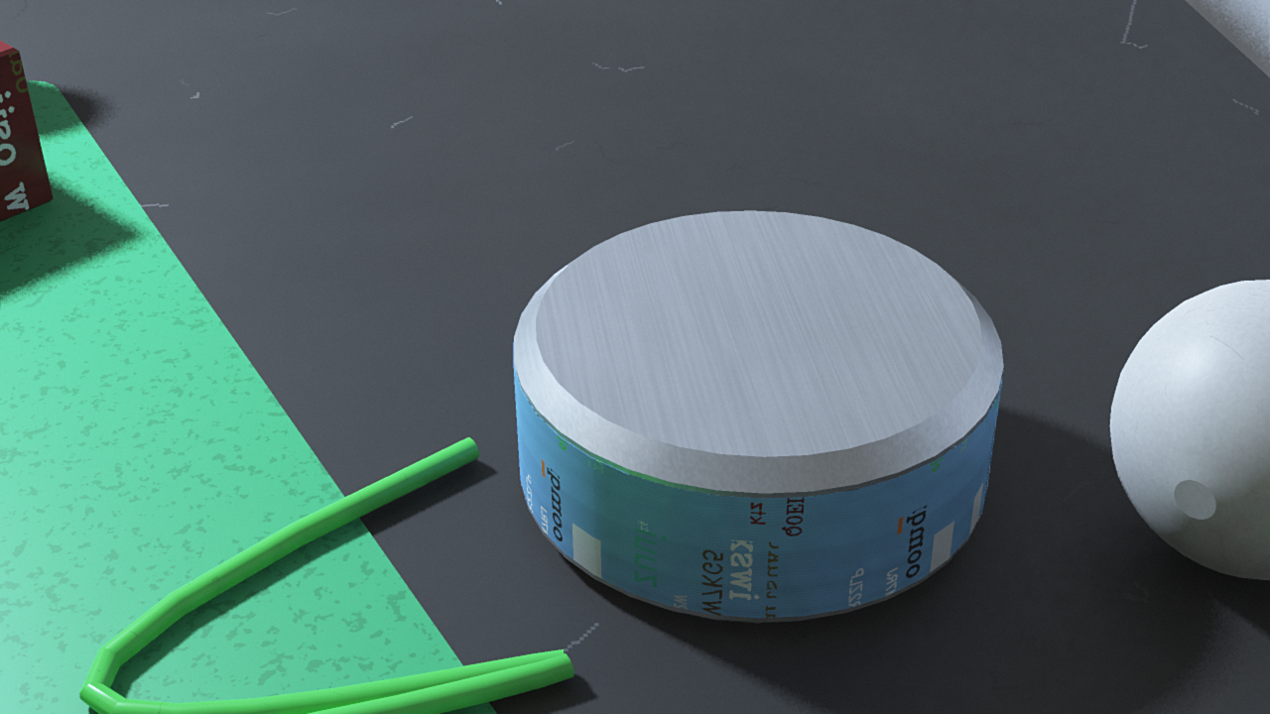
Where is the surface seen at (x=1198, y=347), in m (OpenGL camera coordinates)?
(0.090, 0.002, -0.271)

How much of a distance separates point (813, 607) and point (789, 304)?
5.5 cm

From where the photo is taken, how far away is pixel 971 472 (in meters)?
0.283

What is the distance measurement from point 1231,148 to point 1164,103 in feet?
0.089

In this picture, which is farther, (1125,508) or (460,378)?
(460,378)

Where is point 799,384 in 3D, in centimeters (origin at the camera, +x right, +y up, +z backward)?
(2.7, -0.4, -27.9)

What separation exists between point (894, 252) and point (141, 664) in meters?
0.150

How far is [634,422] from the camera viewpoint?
0.271 metres

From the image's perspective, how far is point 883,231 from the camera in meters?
0.389

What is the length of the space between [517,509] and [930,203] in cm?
14.3

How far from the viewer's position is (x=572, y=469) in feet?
0.910

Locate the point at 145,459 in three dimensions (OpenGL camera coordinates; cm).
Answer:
(-9.2, -1.9, -32.0)

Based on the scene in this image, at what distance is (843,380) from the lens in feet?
0.919

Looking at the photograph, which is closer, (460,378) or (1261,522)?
(1261,522)

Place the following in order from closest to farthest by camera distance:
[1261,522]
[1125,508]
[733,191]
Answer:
1. [1261,522]
2. [1125,508]
3. [733,191]

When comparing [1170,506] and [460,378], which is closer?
[1170,506]

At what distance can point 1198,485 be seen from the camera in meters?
0.268

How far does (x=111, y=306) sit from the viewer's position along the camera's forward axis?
364 mm

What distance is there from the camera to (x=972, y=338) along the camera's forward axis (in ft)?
0.951

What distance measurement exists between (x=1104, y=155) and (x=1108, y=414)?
10.9 cm

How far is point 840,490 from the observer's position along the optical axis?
0.866ft

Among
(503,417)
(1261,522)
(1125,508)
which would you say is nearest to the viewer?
(1261,522)
